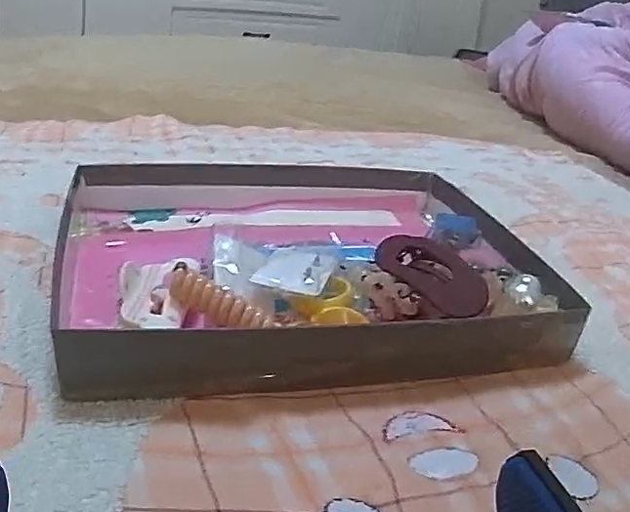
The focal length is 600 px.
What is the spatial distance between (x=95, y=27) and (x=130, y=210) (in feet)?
7.753

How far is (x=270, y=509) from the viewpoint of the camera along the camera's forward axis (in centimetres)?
21.3

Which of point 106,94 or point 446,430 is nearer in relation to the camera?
point 446,430

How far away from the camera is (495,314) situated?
1.166 feet

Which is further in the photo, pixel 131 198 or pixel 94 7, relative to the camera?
pixel 94 7

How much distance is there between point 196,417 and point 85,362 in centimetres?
5.6

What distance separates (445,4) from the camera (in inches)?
112.44

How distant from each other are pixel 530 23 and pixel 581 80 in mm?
470

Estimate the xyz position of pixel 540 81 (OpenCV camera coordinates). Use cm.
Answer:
(42.9, -32.9, 104.8)

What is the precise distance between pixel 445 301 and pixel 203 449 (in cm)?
15.9

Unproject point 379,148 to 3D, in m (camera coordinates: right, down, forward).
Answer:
(0.077, -0.128, 0.704)

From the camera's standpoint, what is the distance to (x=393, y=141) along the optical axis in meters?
0.752

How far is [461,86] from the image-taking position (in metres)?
1.414

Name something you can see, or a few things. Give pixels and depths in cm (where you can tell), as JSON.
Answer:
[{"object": "shallow brown box", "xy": [318, 353], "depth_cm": 28.3}, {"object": "yellow ring", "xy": [333, 299]}, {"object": "dark red hair clip", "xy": [431, 272], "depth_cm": 35.6}, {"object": "orange spiral hair tie", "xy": [221, 304]}]

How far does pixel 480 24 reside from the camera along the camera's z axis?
295.1cm

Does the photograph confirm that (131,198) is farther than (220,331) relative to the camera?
Yes

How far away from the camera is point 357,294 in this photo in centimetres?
34.8

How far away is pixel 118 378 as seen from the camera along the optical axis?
10.16 inches
